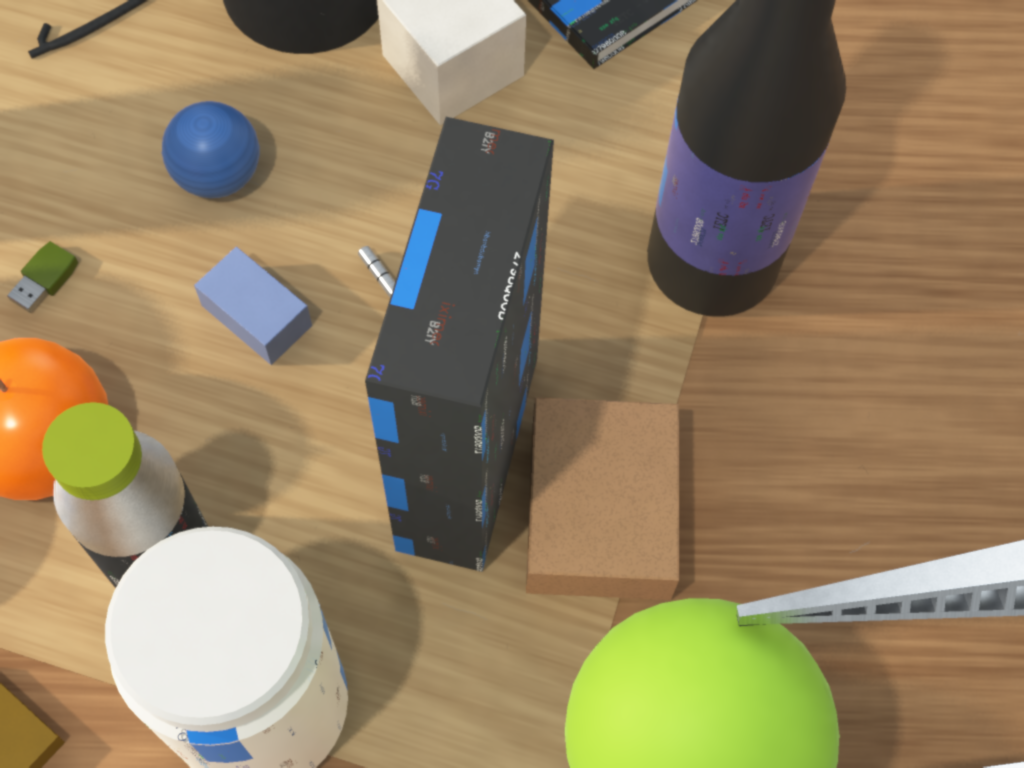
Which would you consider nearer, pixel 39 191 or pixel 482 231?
pixel 482 231

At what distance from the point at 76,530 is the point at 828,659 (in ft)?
0.981

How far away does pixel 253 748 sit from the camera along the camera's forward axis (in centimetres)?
51.5

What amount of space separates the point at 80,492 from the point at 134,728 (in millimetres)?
141

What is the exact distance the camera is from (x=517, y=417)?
0.631 metres

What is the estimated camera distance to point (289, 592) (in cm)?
49.7

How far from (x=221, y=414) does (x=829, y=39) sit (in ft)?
0.975

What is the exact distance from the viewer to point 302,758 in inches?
22.31

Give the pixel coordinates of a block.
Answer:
(253, 305)

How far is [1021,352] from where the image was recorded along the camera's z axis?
678mm

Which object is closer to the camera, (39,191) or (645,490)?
(645,490)

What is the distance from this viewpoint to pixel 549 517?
2.003 feet

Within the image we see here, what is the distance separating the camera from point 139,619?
0.492m

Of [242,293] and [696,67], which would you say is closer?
[696,67]

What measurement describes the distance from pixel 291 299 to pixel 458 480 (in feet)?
0.524

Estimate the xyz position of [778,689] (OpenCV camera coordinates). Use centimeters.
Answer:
(7.7, 8.8, 44.5)

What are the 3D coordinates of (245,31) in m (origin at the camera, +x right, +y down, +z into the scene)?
(-0.127, -0.168, 0.732)

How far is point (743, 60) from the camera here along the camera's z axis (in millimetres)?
532

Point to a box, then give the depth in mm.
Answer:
(604,499), 614 mm
